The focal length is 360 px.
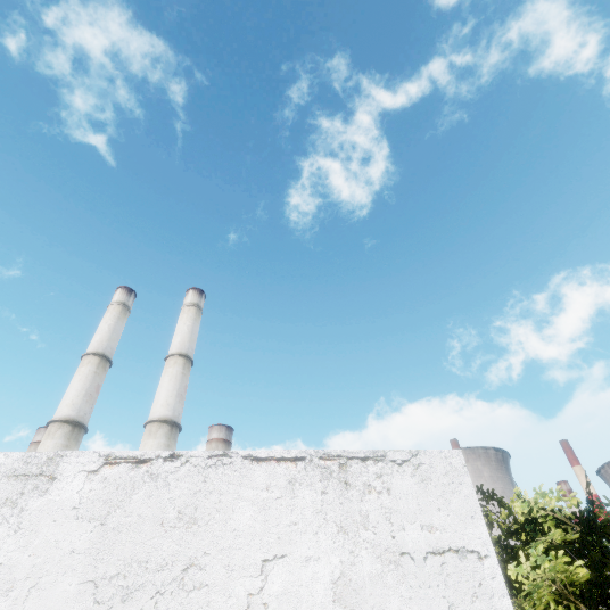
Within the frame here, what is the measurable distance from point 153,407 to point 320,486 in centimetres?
2513

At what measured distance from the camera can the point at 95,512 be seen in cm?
542

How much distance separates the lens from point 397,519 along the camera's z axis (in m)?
5.59

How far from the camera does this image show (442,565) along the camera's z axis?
204 inches

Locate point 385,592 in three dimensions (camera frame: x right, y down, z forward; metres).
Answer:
(1.13, 4.09, 4.91)

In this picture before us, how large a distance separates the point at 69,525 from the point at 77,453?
1139 mm

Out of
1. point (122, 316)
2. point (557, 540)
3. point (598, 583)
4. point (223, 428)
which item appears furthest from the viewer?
point (223, 428)

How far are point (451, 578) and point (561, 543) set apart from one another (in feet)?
24.3

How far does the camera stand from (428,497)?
19.2 ft

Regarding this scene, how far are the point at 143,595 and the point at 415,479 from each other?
14.4ft

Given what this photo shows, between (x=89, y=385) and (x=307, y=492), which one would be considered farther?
(x=89, y=385)

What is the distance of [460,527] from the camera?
5.56m

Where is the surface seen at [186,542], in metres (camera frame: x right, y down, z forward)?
(-1.77, 3.57, 5.21)

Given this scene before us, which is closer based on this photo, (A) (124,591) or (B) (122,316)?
(A) (124,591)

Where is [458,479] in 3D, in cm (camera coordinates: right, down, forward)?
(262, 306, 610)

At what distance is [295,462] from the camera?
614 cm

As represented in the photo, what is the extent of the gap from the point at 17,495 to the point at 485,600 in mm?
7169

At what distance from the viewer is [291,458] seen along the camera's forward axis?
6198mm

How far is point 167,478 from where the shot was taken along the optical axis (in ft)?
19.1

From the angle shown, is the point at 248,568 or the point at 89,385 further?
the point at 89,385

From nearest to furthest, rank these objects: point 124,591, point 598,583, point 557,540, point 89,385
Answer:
point 124,591 < point 598,583 < point 557,540 < point 89,385

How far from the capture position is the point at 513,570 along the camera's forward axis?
27.4ft

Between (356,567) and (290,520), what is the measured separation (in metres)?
1.15
